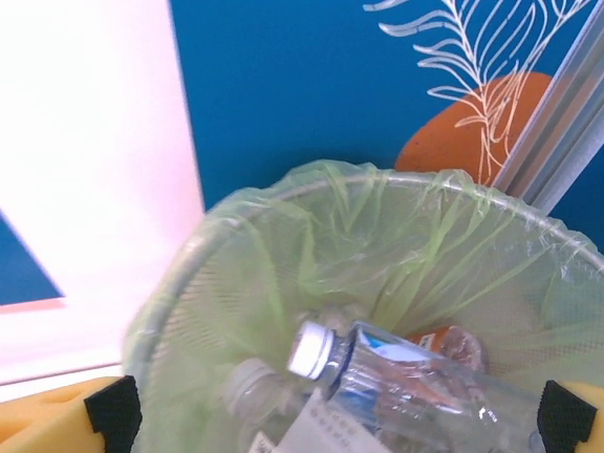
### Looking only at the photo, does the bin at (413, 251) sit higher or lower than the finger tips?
higher

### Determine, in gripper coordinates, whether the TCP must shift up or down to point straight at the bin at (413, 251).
down

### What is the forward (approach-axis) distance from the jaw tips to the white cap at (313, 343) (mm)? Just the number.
126

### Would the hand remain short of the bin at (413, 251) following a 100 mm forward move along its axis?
yes

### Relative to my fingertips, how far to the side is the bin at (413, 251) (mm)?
right by 52

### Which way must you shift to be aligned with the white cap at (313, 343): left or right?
left

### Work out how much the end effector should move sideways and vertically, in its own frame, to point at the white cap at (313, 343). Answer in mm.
left by 15 and down by 87

